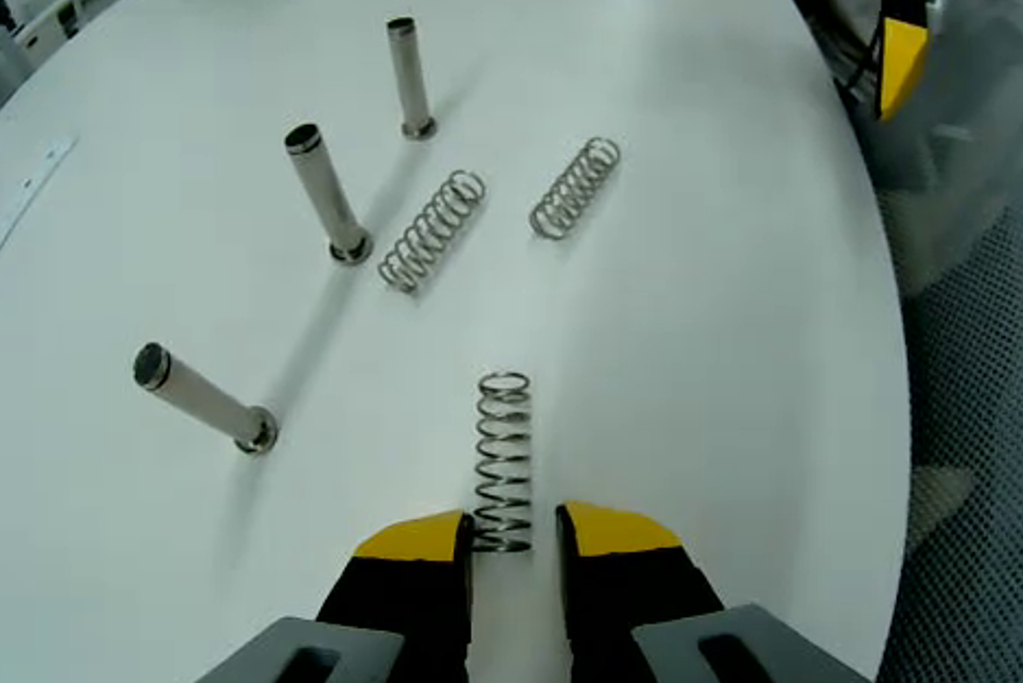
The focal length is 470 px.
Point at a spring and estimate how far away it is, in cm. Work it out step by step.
Location: (500, 454)
Edge pixels: (476, 462), (531, 462)
Size in the image = 531 − 476 = 55 px
Actual size ≈ 1.6 cm
Depth = focal length × actual size / size in the image = 470 × 1.6 / 55 = 13.7 cm
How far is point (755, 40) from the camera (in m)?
0.280
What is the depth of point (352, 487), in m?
0.130
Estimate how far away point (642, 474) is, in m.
0.131
